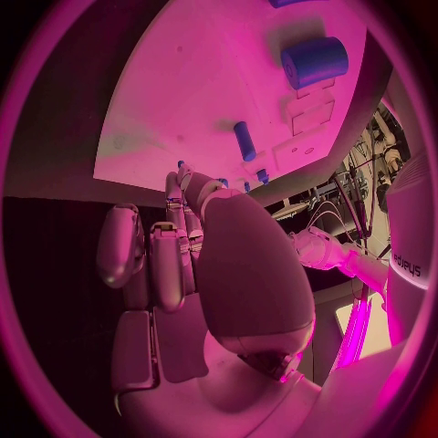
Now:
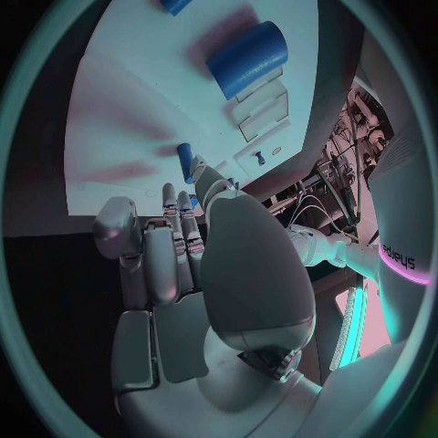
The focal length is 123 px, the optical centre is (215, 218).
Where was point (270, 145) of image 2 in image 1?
[306, 144]
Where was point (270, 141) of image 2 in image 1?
[307, 141]
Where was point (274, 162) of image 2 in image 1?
[303, 162]
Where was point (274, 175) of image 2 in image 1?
[298, 175]
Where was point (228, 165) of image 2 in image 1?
[266, 156]
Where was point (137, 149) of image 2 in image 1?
[196, 114]
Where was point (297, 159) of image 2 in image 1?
[321, 163]
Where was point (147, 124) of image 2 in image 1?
[216, 91]
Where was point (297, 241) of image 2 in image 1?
[315, 242]
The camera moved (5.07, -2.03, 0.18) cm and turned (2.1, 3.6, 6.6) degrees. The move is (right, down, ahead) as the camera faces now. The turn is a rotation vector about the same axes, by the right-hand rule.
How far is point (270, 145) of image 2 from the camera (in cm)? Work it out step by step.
Same point in image 1: (306, 144)
Lens distortion: too large to triangulate
Depth ≈ 20.3 cm
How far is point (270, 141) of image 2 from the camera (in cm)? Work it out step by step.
Same point in image 1: (307, 141)
Lens distortion: too large to triangulate
Depth ≈ 19.3 cm
